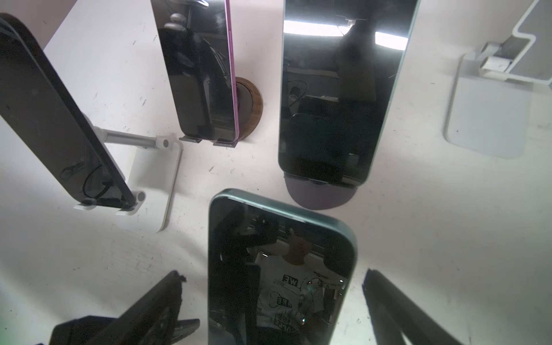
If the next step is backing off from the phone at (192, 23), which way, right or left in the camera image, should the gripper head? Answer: right
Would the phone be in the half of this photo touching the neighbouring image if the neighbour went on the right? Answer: no
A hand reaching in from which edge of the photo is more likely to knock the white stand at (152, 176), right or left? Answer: left
